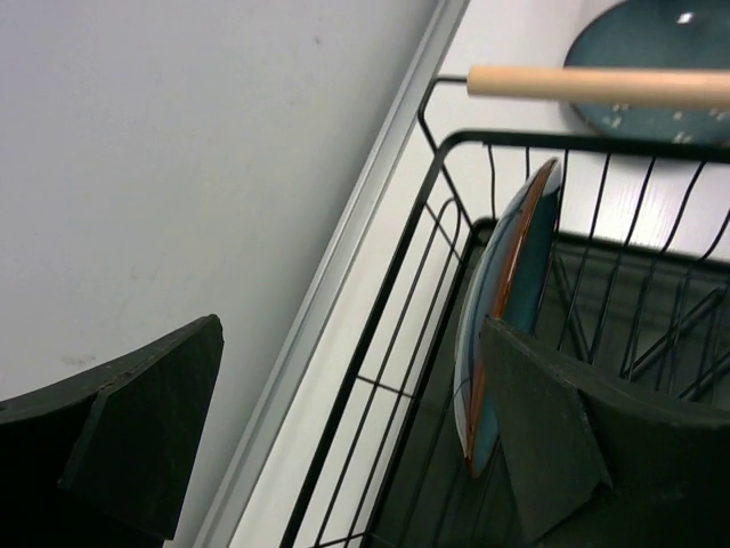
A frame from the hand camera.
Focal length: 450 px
If you measured straight from the spot at pixel 638,130 to the spot at pixel 691,317 with a ruler, what would you get? Tell me briefly. Answer: The distance from the spot at pixel 638,130 to the spot at pixel 691,317 is 0.200 meters.
If you measured straight from the spot at pixel 78,202 to the spot at pixel 245,86 with a ruler, what would you get? Tell me briefly. Answer: The distance from the spot at pixel 78,202 to the spot at pixel 245,86 is 0.191 meters.
If you measured straight from the spot at pixel 449,343 to the spot at pixel 554,512 with a ruler, what would you get? Tell me briefly. Answer: The distance from the spot at pixel 449,343 to the spot at pixel 554,512 is 0.344 meters.
How far back from the lens is the spot at pixel 108,188? Tell me briefly. Answer: Relative to the camera, the spot at pixel 108,188 sits at a depth of 0.346 meters.
If I'm looking through this camera, how far away is the spot at pixel 449,343? Tell me briefly. Answer: From the viewpoint of this photo, the spot at pixel 449,343 is 0.434 meters away.
What distance separates the spot at pixel 691,317 from the camera? Tell me briefly. Answer: From the lens, the spot at pixel 691,317 is about 0.370 meters away.
